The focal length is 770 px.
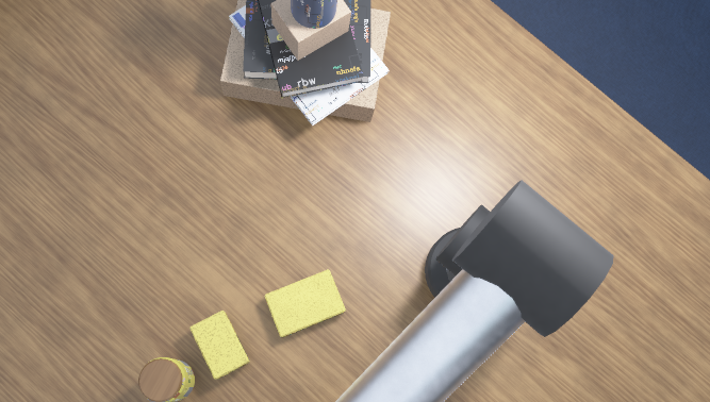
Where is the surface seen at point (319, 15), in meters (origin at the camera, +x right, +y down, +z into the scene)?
(-0.049, -0.257, 1.073)

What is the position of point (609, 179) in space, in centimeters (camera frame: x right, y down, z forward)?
(42.8, -3.7, 130.2)

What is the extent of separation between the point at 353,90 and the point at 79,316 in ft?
1.80

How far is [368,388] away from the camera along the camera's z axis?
782mm

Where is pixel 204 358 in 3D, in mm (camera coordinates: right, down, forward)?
(-222, 234, 1144)

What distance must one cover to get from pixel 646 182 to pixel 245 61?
696mm

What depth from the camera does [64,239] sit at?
120.5cm

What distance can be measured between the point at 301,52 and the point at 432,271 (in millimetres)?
391

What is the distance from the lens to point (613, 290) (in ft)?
4.13

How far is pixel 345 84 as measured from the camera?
1.19 m

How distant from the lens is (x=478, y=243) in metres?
0.71

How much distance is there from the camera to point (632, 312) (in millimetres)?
1252

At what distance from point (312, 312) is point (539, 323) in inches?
20.58

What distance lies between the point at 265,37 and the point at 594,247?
67.0 centimetres

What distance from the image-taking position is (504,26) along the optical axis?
1.35 meters

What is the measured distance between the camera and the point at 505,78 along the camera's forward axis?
132.9 cm

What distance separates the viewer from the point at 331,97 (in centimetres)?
121.3
